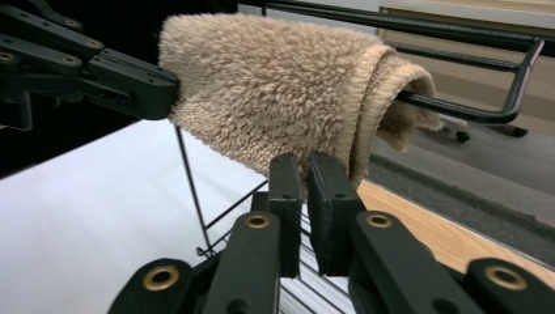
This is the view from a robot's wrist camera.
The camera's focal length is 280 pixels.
In the real scene, the surface at (500,73) and the surface at (220,110) are separated by 1.268 metres, point to point.
In the real scene, the surface at (469,134) and the surface at (494,117) are separated by 1.810 metres, point to point.
In the real scene, the surface at (501,141) and the surface at (444,106) are separated by 1.832 metres, point to point.
The scene depth at the surface at (220,110) is 0.145 metres.
Of the surface at (469,134) and the surface at (494,117), the one in front from the camera's view is the surface at (494,117).
Ranking the surface at (501,141) and the surface at (444,106) by depth, the farther comes out as the surface at (501,141).
